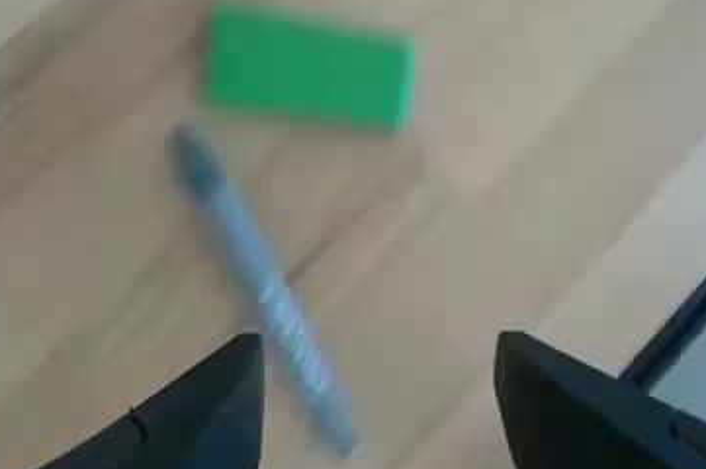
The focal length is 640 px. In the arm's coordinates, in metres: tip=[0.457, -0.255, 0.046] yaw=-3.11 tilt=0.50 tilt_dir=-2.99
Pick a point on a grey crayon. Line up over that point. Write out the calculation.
Grey crayon: pixel (231, 225)
Spot straight below the gripper: (278, 288)
Gap right in the picture: about -0.011 m
Gap up in the picture: about 0.015 m
Picture right, in the arm's axes = (cos(yaw), sin(yaw)) = (cos(-3.11), sin(-3.11)) = (-1.000, -0.032)
Picture up, in the arm's axes = (-sin(yaw), cos(yaw)) = (0.032, -1.000)
Move = gap right * picture right + gap up * picture up = -0.011 * (-1.000, -0.032) + 0.015 * (0.032, -1.000) = (0.011, -0.015) m
Goal = tip + move = (0.457, -0.255) + (0.011, -0.015) = (0.468, -0.270) m
Length of the move = sqrt(0.011^2 + (-0.015)^2) = 0.019 m
Lined up already (within 0.02 m)? 0.019 < 0.02, so yes
